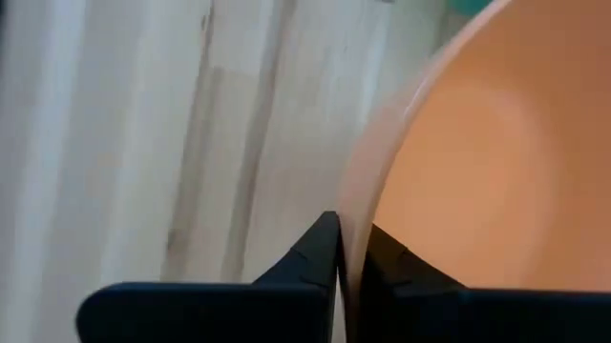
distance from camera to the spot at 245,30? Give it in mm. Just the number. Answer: 232
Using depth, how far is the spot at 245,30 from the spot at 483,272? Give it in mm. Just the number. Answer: 220
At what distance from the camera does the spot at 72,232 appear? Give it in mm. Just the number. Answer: 233
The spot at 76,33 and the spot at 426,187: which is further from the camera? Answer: spot at 76,33
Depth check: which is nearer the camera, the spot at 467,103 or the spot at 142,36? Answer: spot at 467,103
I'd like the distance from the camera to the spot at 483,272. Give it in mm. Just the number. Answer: 142
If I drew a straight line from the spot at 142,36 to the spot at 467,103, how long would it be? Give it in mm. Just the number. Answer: 227
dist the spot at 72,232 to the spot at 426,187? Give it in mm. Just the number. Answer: 254
